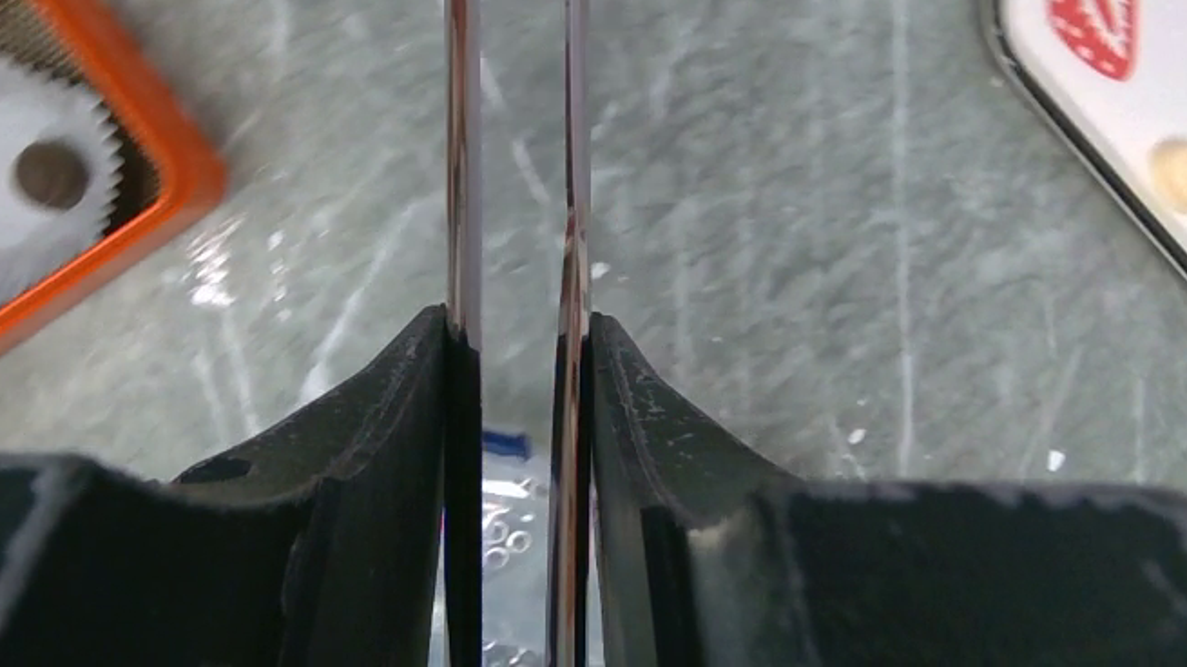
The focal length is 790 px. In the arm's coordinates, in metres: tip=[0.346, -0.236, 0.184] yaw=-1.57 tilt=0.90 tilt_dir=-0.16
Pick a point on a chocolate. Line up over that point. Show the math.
Chocolate: pixel (49, 167)
Going straight down, the gripper lands at: (459, 277)
Gap right in the image: about -0.144 m
Gap up in the image: about 0.039 m
Image right, in the arm's axes = (cos(yaw), sin(yaw)) = (cos(-1.57), sin(-1.57)) = (0.001, -1.000)
Image up, in the arm's axes = (-sin(yaw), cos(yaw)) = (1.000, 0.001)
Move = gap right * image right + gap up * image up = -0.144 * (0.001, -1.000) + 0.039 * (1.000, 0.001) = (0.039, 0.144) m
Target = tip + move = (0.346, -0.236) + (0.039, 0.144) = (0.385, -0.092) m
Length of the move = sqrt(0.039^2 + 0.144^2) = 0.149 m
Lined up before moving (within 0.02 m)? 0.149 >= 0.02, so no
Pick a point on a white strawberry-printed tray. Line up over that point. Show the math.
White strawberry-printed tray: pixel (1160, 13)
Going straight down, the gripper lands at: (459, 277)
Gap right in the image: about 0.322 m
Gap up in the image: about 0.125 m
Image right, in the arm's axes = (cos(yaw), sin(yaw)) = (cos(-1.57), sin(-1.57)) = (0.001, -1.000)
Image up, in the arm's axes = (-sin(yaw), cos(yaw)) = (1.000, 0.001)
Move = gap right * image right + gap up * image up = 0.322 * (0.001, -1.000) + 0.125 * (1.000, 0.001) = (0.125, -0.322) m
Target = tip + move = (0.346, -0.236) + (0.125, -0.322) = (0.471, -0.558) m
Length of the move = sqrt(0.125^2 + (-0.322)^2) = 0.345 m
Lined up before moving (within 0.02 m)? 0.345 >= 0.02, so no
